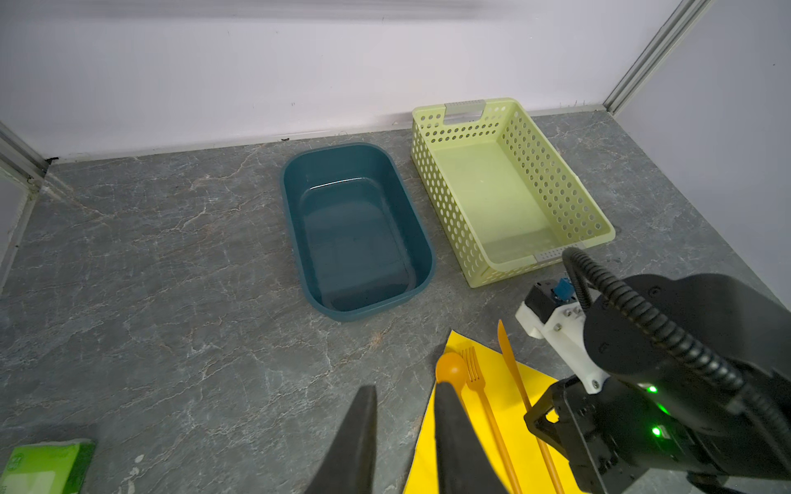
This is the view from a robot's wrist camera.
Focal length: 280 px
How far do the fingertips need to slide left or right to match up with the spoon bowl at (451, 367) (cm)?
For the spoon bowl at (451, 367): 6.4 cm right.

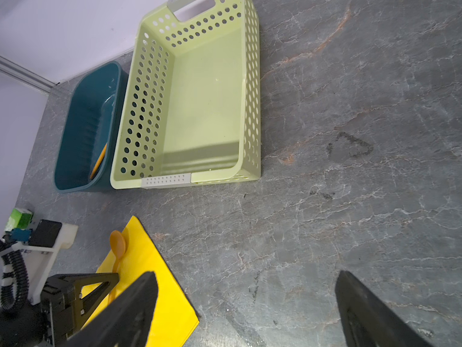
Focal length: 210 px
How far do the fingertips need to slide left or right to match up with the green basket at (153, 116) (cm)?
For the green basket at (153, 116): 16.0 cm left.

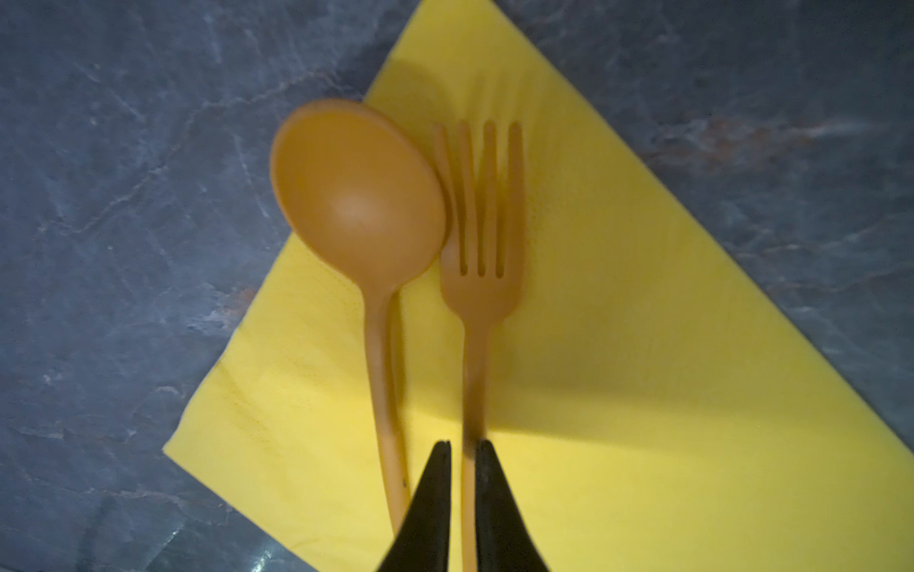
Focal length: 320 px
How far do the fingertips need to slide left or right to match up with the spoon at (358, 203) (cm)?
For the spoon at (358, 203): 2.3 cm left.

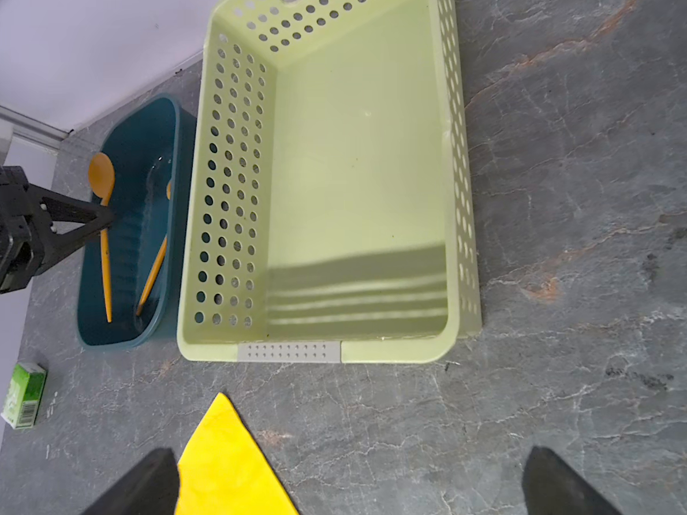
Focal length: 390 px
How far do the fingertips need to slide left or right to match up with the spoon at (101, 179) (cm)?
For the spoon at (101, 179): 26.1 cm left.

